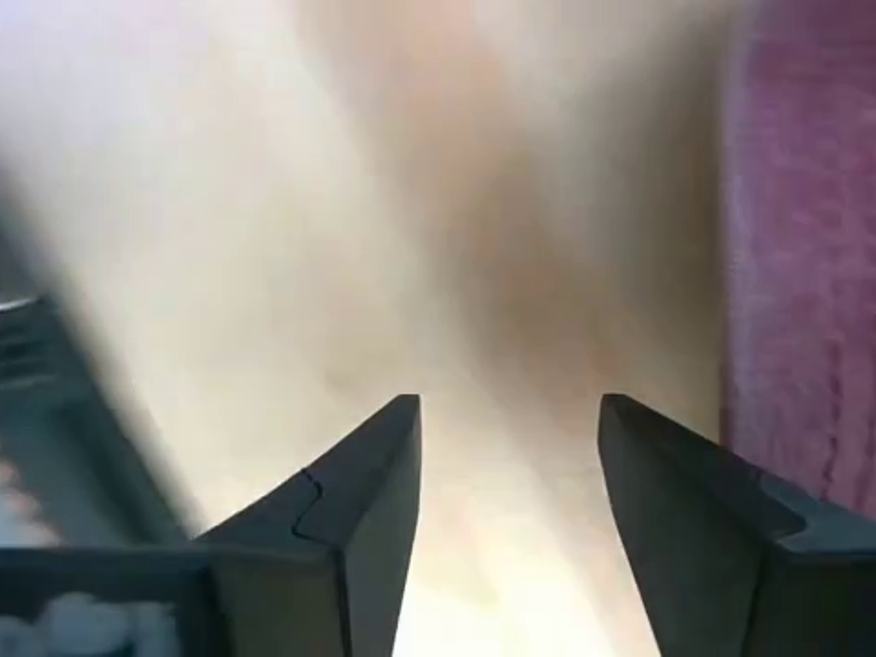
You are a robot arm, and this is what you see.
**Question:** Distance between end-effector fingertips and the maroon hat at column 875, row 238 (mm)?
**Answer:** The fingertips are 69 mm from the maroon hat at column 875, row 238.

